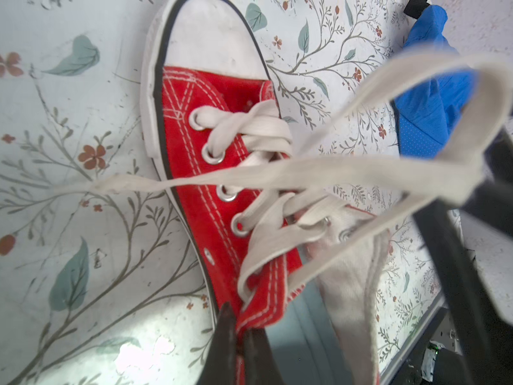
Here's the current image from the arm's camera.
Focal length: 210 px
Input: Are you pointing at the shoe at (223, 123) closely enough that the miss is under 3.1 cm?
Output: no
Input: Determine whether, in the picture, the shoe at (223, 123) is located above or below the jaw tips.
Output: above
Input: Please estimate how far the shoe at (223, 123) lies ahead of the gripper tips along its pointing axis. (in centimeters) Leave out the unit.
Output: 3.8
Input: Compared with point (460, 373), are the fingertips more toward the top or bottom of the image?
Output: top
